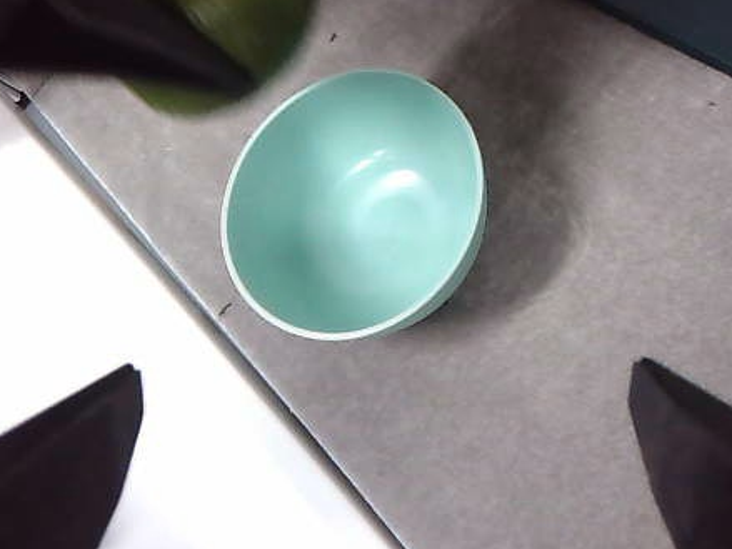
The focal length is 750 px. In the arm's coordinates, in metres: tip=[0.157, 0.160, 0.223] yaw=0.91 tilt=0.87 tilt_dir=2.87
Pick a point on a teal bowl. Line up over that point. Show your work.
Teal bowl: pixel (352, 211)
Where the gripper would land: (598, 478)
Error right in the image ≈ -0.103 m
Error up in the image ≈ 0.124 m
Image right, in the arm's axes = (cos(yaw), sin(yaw)) = (cos(0.91), sin(0.91)) = (0.614, 0.790)
Image up, in the arm's axes = (-sin(yaw), cos(yaw)) = (-0.790, 0.614)
Move = error right × image right + error up × image up = -0.103 × (0.614, 0.790) + 0.124 × (-0.790, 0.614) = (-0.161, -0.005) m
Goal = tip + move = (0.157, 0.160) + (-0.161, -0.005) = (-0.004, 0.155) m
Distance to move = √((-0.161)² + (-0.005)²) = 0.161 m
Already lined up (within 0.02 m)? 0.161 ≥ 0.02, so no
